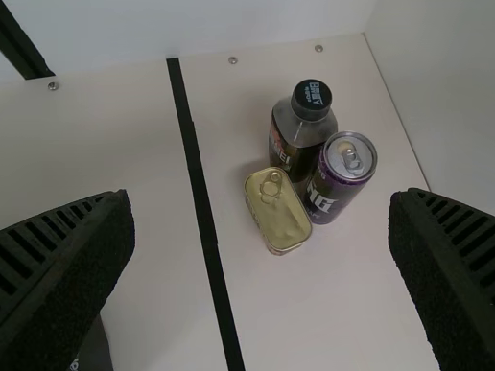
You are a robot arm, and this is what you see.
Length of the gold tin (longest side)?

Somewhere around 103 mm.

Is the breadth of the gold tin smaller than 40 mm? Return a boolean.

false

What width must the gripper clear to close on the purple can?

It measures about 54 mm.

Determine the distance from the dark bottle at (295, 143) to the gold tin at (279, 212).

Around 91 mm.

